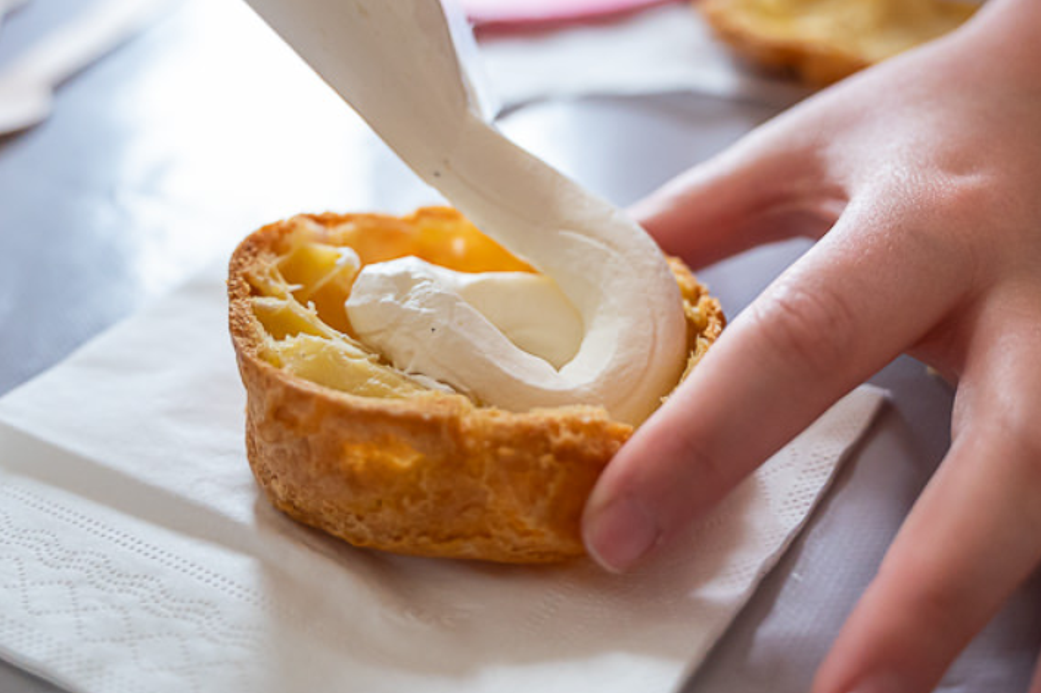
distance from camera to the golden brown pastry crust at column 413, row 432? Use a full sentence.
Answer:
The golden brown pastry crust at column 413, row 432 lies at roughly 0.234 m from the camera.
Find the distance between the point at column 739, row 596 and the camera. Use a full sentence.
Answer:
From where the picture was taken, the point at column 739, row 596 is about 0.234 m away.
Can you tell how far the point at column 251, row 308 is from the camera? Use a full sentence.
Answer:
From where the picture was taken, the point at column 251, row 308 is about 0.258 m away.
